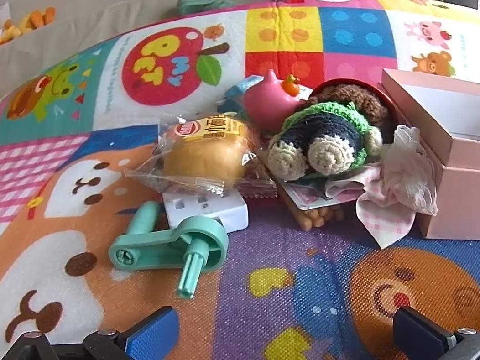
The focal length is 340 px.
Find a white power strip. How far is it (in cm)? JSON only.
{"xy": [211, 207], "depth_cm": 20.2}
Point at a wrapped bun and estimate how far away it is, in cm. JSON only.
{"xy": [206, 150], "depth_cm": 19.6}
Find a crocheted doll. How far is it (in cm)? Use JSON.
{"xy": [320, 143], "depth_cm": 17.6}
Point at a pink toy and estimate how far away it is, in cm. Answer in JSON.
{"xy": [270, 100], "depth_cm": 25.3}
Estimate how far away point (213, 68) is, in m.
0.389
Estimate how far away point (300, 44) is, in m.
0.394
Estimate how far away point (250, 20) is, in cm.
39.9
